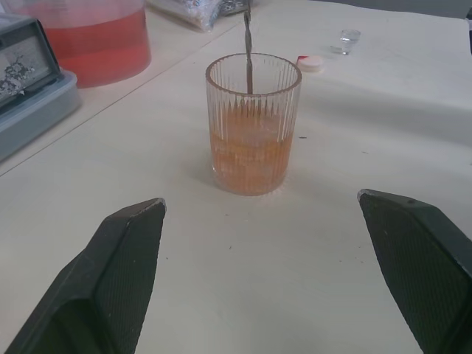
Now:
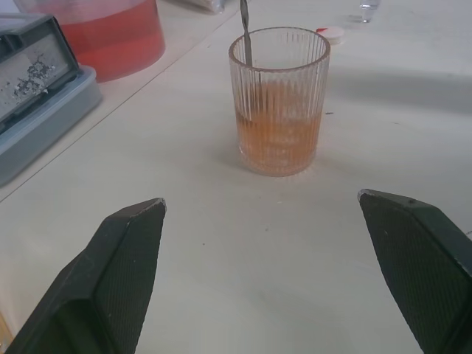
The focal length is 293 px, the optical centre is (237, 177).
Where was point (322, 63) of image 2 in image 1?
[293, 91]
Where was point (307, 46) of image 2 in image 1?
[280, 74]
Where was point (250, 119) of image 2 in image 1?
[222, 138]
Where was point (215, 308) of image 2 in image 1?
[172, 324]
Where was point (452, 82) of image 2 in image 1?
[418, 117]
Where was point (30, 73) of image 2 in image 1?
[7, 73]
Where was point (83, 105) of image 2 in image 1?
[61, 110]
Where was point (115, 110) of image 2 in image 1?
[93, 118]
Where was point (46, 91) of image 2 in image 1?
[22, 93]
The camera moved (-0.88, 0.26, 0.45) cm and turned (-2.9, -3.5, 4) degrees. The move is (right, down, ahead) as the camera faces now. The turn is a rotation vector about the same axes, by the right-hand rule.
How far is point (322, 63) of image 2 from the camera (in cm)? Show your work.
In image 1: (293, 91)
Lens distortion: small
Without the rotation = (293, 91) rotated by (2.9, 3.5, -4) degrees = (306, 69)
Parallax in x = 306 - 322 = -16 px
Pixels from centre = 306 - 237 = 69 px
Depth = (focal length · move right - pixels from centre · move ahead) / parallax = (293 · (-0.88) - 69 · 0.45) / (-16) = (-257.84 - 31.05) / (-16) = -288.89 / (-16) = 18.1 cm
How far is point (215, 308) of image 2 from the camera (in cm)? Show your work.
In image 1: (172, 324)
Lens distortion: small
Without the rotation = (172, 324) rotated by (2.9, 3.5, -4) degrees = (201, 308)
Parallax in x = 201 - 215 = -14 px
Pixels from centre = 201 - 237 = -36 px
Depth = (focal length · move right - pixels from centre · move ahead) / parallax = (293 · (-0.88) - (-36) · 0.45) / (-14) = (-257.84 - (-16.2)) / (-14) = -241.64 / (-14) = 17.3 cm
